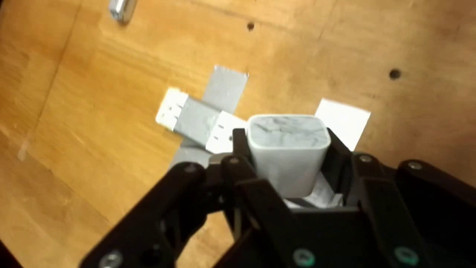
How wide is the boxy white charger, so I know how far to open the claw?
=> 1.5 inches
